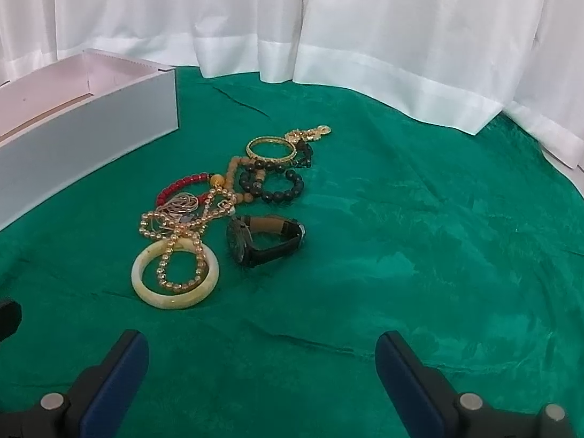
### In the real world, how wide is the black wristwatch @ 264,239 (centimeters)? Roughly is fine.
Around 7 centimeters

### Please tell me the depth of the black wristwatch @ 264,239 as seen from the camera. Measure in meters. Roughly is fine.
Around 0.32 meters

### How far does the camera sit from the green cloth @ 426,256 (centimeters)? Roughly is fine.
Around 32 centimeters

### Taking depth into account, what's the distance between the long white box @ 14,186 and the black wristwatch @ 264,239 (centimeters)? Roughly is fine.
Around 30 centimeters

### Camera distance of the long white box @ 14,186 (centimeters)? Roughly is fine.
Around 31 centimeters

